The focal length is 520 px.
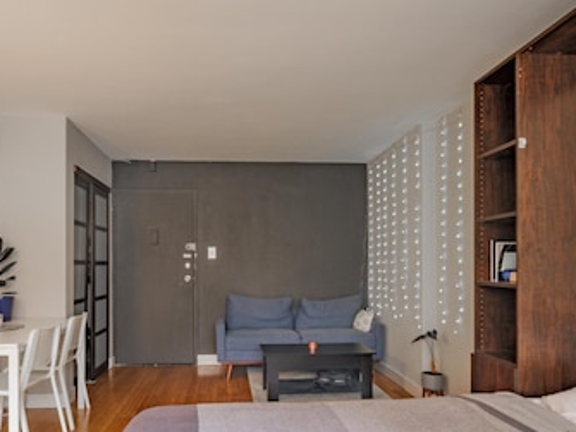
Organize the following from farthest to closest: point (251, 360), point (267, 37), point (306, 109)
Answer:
point (251, 360), point (306, 109), point (267, 37)

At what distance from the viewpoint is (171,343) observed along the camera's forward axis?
5992mm

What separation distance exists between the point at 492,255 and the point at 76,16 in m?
2.60

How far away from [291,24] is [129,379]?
4.05 meters

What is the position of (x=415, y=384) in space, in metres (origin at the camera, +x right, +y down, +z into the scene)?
(1.16, 1.55, 4.63)

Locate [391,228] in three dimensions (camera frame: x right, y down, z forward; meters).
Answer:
(1.10, 0.14, 5.53)

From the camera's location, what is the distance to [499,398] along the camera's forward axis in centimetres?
222

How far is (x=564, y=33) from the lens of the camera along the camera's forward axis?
2.61 metres

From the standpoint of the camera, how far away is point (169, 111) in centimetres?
416

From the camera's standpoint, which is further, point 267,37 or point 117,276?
point 117,276

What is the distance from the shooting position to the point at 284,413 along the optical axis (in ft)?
6.53

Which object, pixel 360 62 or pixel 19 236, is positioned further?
pixel 19 236

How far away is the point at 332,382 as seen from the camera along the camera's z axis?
4845mm

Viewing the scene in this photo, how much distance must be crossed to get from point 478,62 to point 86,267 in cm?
395

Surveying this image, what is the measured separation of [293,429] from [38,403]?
326 centimetres

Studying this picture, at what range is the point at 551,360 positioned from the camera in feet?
8.39

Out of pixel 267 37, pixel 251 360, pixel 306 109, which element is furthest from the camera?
pixel 251 360

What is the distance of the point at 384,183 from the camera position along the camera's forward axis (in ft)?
19.1

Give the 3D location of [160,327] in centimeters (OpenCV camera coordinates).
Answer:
(-151, 133, 600)

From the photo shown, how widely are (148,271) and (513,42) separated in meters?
4.54

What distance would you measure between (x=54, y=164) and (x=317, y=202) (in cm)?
309

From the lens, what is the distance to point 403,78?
350 cm
